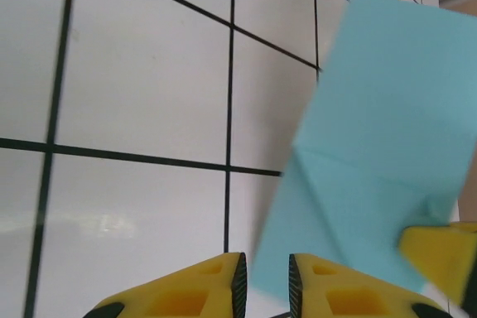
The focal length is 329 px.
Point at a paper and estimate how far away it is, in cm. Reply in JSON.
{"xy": [397, 138], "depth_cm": 18.2}
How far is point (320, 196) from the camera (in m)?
0.19
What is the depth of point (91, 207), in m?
0.15
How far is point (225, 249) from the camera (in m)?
0.20
